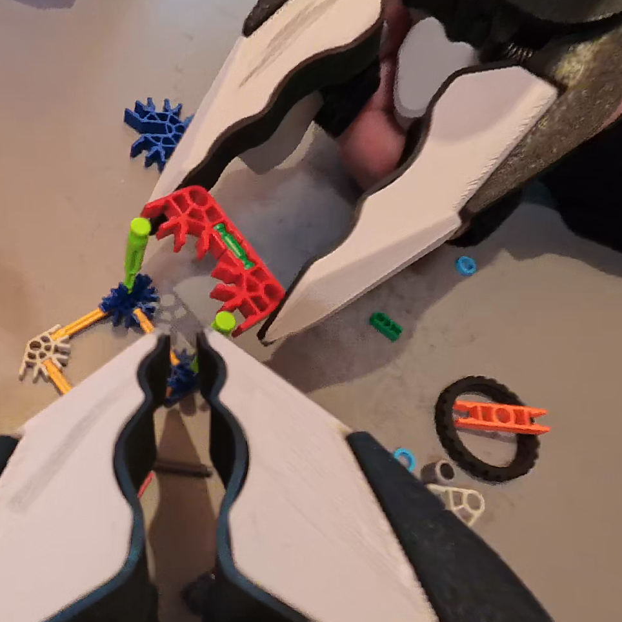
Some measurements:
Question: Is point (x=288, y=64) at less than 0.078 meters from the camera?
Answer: nope

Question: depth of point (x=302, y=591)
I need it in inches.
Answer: 2.5 inches

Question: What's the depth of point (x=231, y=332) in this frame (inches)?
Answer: 5.9 inches

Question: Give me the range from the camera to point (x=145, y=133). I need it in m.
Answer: 0.233 meters

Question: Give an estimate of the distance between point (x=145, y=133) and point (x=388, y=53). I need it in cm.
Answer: 10.1 centimeters

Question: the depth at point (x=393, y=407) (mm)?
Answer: 220 millimeters

